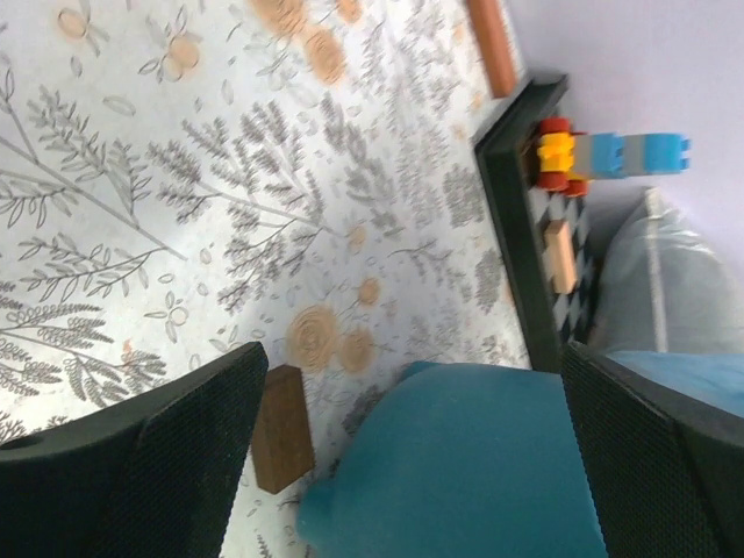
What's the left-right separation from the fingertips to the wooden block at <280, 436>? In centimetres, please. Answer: left by 7.0
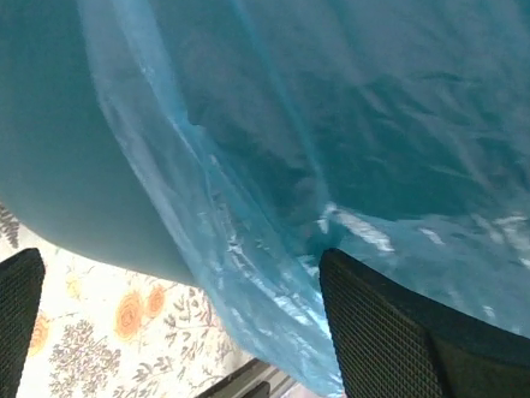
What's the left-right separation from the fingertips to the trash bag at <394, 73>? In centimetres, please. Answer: right by 4.8
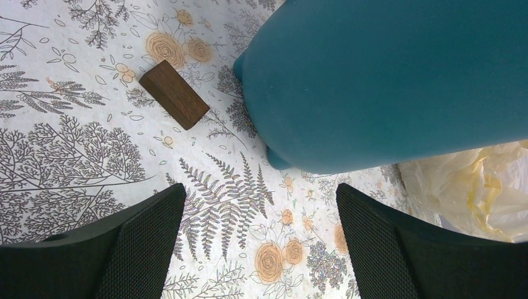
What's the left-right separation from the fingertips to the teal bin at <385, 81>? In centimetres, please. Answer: right by 8.6
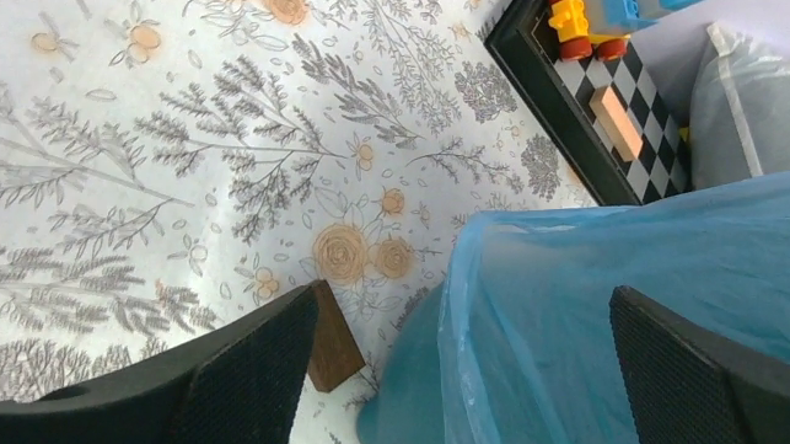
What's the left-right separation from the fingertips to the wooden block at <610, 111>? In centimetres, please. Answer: right by 12.9
